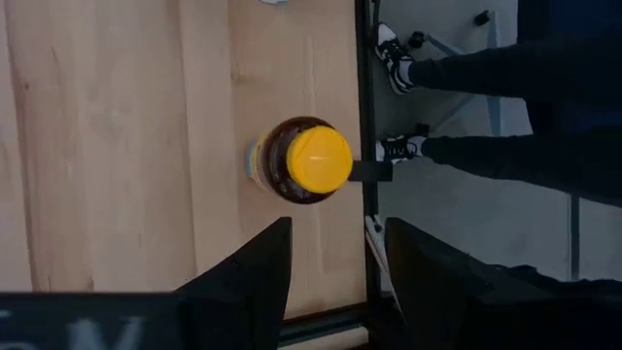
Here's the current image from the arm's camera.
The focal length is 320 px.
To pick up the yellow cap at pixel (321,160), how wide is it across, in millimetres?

48 millimetres

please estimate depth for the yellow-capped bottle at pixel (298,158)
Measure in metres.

0.221 metres

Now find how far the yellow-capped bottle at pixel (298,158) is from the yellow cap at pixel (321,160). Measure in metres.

0.016 metres

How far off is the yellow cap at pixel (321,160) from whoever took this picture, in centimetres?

22.5 centimetres

